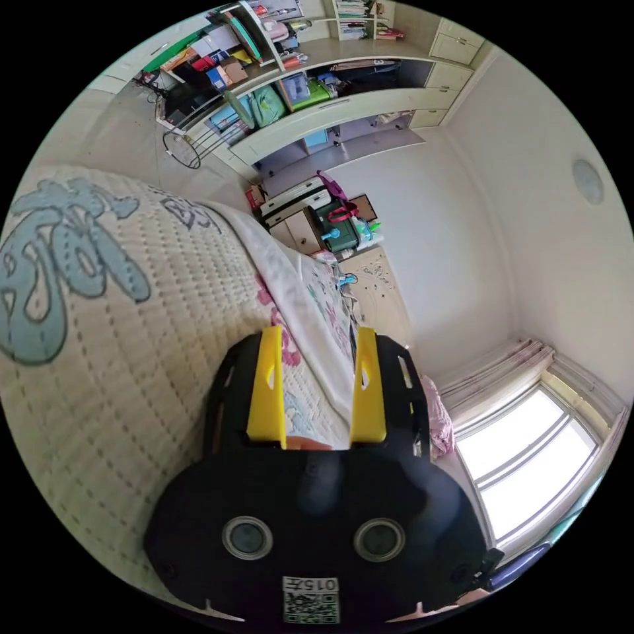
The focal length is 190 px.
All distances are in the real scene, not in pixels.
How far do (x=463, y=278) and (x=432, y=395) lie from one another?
1632 mm

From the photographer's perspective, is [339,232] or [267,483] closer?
[267,483]

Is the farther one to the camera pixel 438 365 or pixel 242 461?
pixel 438 365

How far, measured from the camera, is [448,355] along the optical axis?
230.8 cm

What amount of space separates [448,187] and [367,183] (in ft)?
3.843

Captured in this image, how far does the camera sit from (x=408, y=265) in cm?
211.6

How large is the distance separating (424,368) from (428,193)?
2429 mm

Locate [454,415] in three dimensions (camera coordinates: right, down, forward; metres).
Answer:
(1.587, 1.081, 1.689)

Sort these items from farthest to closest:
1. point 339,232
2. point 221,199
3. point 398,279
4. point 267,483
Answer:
point 398,279 > point 339,232 > point 221,199 > point 267,483

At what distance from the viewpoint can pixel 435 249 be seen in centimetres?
202.1

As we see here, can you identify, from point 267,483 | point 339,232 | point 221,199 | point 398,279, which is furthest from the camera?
point 398,279

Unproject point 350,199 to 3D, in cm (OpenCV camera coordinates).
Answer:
(37.2, -153.7, 198.0)

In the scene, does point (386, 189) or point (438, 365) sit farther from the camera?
point (438, 365)

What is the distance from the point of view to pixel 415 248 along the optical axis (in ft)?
6.749

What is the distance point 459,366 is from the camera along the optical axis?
2.322m

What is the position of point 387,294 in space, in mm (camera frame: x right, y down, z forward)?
(832, -354, 2201)

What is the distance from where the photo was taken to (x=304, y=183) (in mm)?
1585

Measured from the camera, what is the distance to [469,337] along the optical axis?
2.204 m

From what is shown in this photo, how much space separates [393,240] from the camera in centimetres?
206.2

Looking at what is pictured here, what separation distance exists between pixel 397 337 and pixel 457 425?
135.8 cm

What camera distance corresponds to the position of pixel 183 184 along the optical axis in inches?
30.87

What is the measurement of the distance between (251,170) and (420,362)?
339.3 centimetres

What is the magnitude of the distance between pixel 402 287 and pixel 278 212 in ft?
5.588
